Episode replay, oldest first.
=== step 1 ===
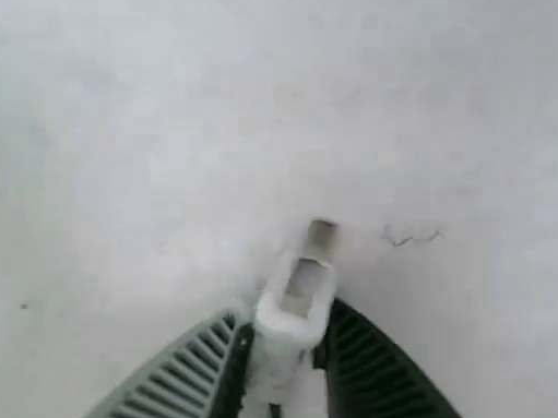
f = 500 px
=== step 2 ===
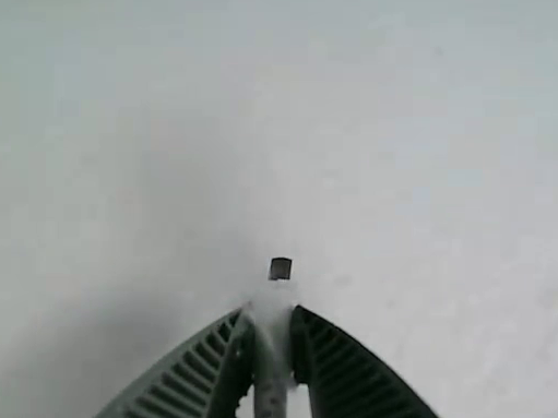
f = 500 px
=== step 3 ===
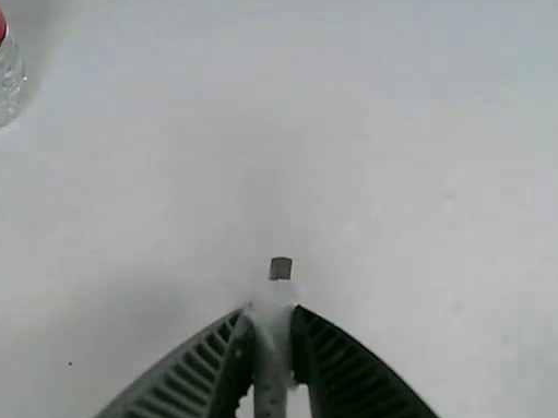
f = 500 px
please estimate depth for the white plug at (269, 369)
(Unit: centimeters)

12.0 centimetres

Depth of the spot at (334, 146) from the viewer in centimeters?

20.1 centimetres

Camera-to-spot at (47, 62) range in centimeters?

20.7 centimetres

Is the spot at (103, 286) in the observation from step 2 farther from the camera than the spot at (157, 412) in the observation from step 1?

Yes

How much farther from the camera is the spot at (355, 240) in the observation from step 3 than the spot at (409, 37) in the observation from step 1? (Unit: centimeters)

9.7 centimetres

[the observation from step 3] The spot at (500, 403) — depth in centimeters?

16.2 centimetres

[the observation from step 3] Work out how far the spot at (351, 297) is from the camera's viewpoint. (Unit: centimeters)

17.4 centimetres

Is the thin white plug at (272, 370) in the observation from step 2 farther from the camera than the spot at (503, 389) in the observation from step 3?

No

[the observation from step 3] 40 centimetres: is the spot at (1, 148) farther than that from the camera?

No

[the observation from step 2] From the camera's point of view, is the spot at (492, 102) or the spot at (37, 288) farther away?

The spot at (492, 102)

